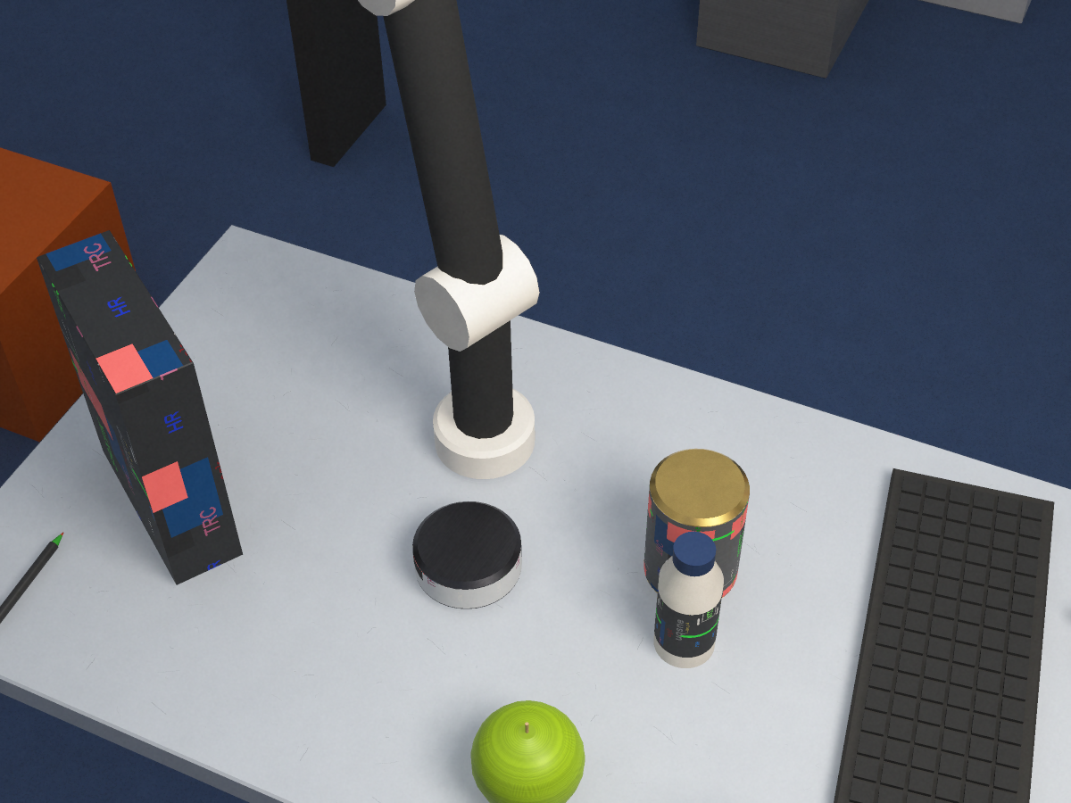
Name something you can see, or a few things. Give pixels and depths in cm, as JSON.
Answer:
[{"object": "keyboard", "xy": [950, 648], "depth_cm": 113.5}, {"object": "box", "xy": [143, 403], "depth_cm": 105.4}]

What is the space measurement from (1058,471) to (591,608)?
3.726 ft

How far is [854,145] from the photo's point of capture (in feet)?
8.436

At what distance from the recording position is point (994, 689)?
111.1 centimetres

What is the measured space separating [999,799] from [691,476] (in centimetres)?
31.0

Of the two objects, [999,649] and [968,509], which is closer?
[999,649]

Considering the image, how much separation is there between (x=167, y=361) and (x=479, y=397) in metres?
0.267

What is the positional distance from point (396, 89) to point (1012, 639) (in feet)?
5.959

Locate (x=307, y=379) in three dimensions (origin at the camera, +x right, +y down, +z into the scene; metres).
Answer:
(-0.202, -0.019, 1.349)

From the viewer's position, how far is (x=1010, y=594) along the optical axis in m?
1.170

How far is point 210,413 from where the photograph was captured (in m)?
1.323

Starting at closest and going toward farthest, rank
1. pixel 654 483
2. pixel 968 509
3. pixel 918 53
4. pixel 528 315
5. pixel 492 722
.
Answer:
pixel 492 722 < pixel 654 483 < pixel 968 509 < pixel 528 315 < pixel 918 53

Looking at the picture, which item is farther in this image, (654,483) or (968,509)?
(968,509)

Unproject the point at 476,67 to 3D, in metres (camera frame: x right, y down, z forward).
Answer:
(-0.107, -0.600, 2.732)

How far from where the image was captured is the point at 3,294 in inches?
77.47

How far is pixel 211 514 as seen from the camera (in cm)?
116.8

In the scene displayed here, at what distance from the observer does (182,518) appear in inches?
45.40

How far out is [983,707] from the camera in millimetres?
1101
